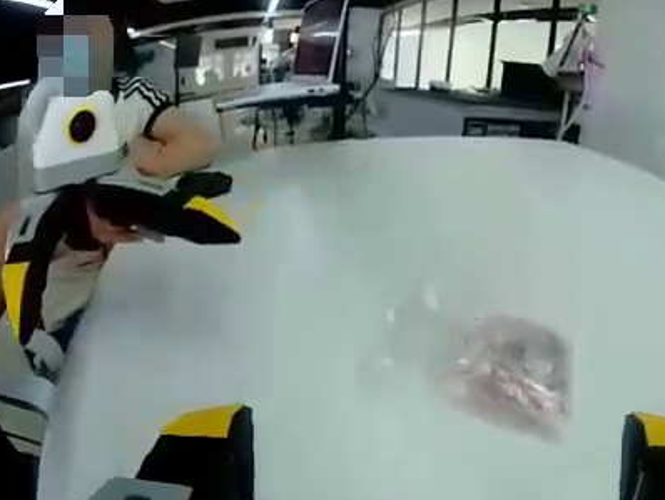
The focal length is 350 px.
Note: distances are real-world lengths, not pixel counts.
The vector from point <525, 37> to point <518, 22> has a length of 23.4 cm.
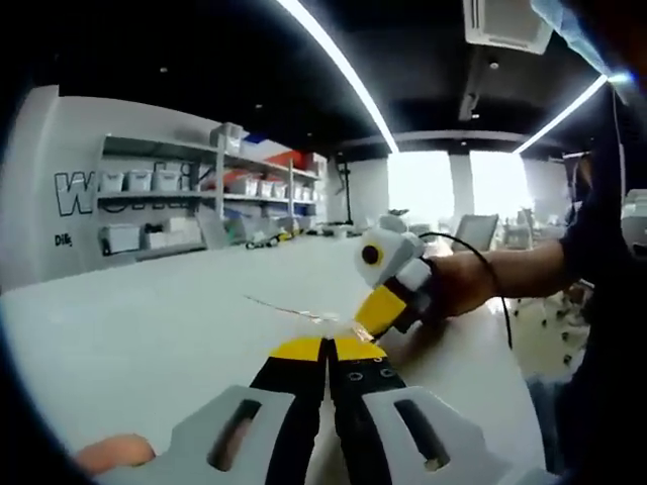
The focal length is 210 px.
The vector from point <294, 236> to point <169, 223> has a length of 139.9 cm.
